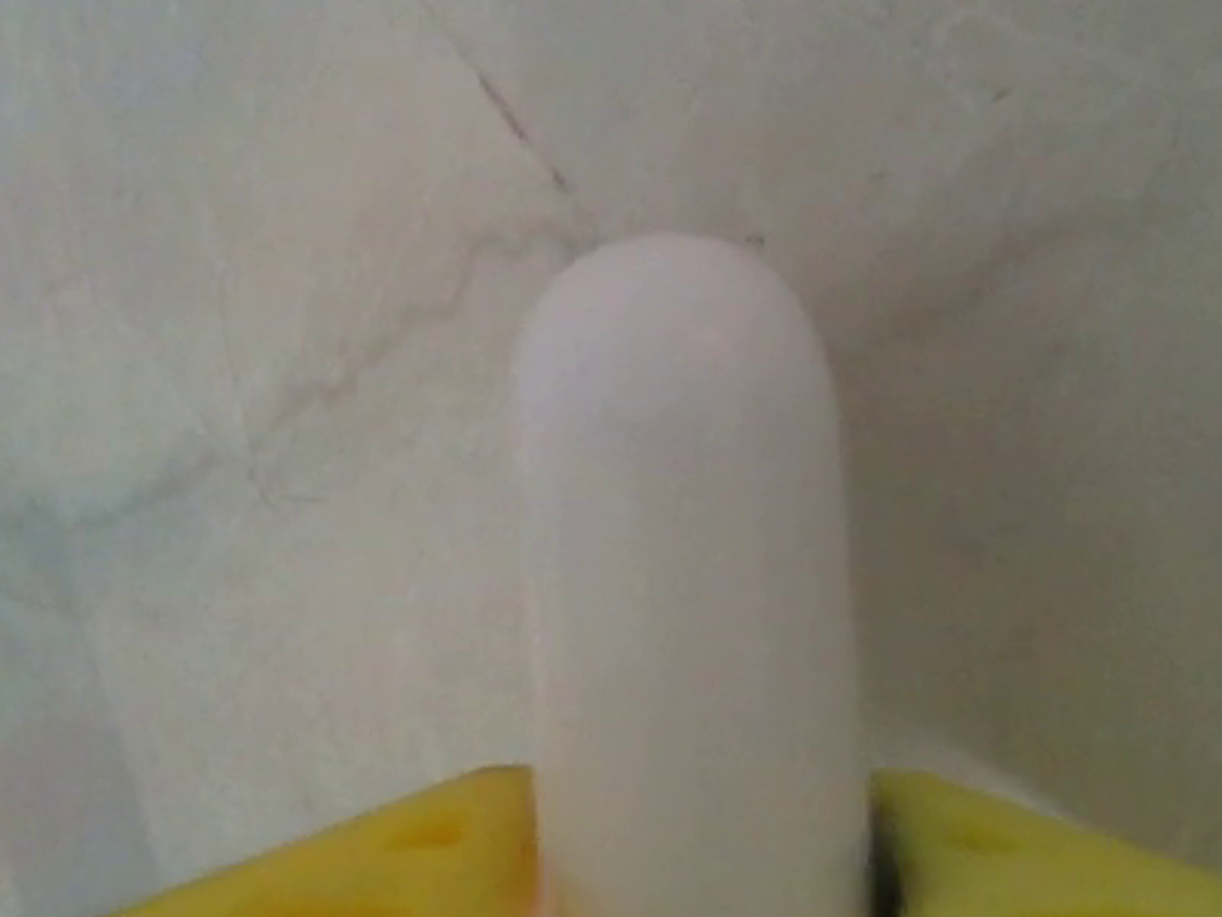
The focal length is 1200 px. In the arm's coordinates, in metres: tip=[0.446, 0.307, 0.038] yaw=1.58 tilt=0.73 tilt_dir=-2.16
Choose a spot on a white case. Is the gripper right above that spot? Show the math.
White case: pixel (691, 618)
Spot straight below the gripper: (701, 833)
Gap right in the picture ≈ 0.006 m
Gap up in the picture ≈ 0.021 m
Picture right, in the arm's axes = (cos(yaw), sin(yaw)) = (cos(1.58), sin(1.58)) = (-0.009, 1.000)
Picture up, in the arm's axes = (-sin(yaw), cos(yaw)) = (-1.000, -0.009)
Move = gap right × picture right + gap up × picture up = 0.006 × (-0.009, 1.000) + 0.021 × (-1.000, -0.009) = (-0.021, 0.006) m
Goal = tip + move = (0.446, 0.307) + (-0.021, 0.006) = (0.425, 0.313) m
Length of the move = √((-0.021)² + 0.006²) = 0.022 m
Lined up (within 0.02 m)? 0.022 ≥ 0.02, so no
